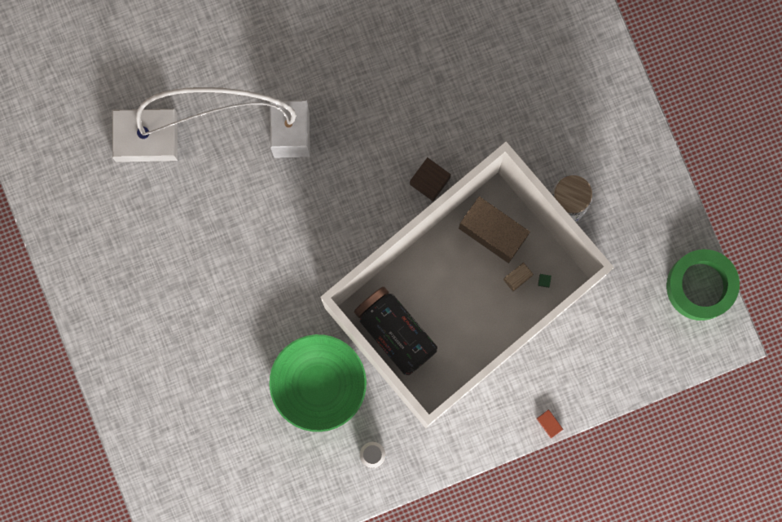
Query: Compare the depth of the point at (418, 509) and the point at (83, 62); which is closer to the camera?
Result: the point at (83, 62)
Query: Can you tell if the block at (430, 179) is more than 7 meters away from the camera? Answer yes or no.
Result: no
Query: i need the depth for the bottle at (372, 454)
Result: 3.19 meters
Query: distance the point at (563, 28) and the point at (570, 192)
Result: 0.33 meters
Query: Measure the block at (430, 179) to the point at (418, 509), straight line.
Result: 0.88 meters
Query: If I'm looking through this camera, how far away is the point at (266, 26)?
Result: 3.37 meters
